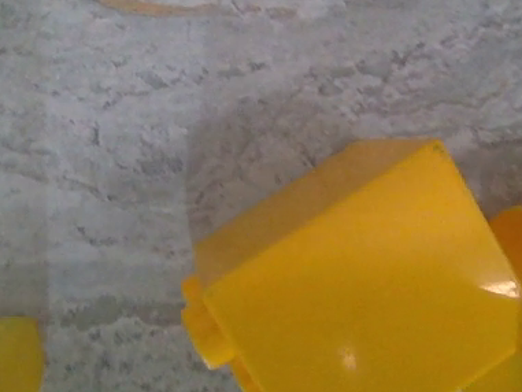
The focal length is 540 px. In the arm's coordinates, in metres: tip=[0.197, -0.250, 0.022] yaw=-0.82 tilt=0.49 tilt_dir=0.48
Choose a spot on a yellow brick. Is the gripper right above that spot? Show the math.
Yellow brick: at (359, 324)
Where the gripper would land: (250, 348)
Offset right in the image: about 0.011 m
Offset up in the image: about 0.012 m
Image right, in the arm's axes = (cos(yaw), sin(yaw)) = (cos(-0.82), sin(-0.82)) = (0.682, -0.731)
Image up, in the arm's axes = (-sin(yaw), cos(yaw)) = (0.731, 0.682)
Move = offset right * image right + offset up * image up = 0.011 * (0.682, -0.731) + 0.012 * (0.731, 0.682) = (0.016, 0.000) m
New position = tip + move = (0.197, -0.250) + (0.016, 0.000) = (0.213, -0.250) m
Length of the move = sqrt(0.016^2 + 0.000^2) = 0.016 m
Lined up (within 0.02 m)? 0.016 < 0.02, so yes
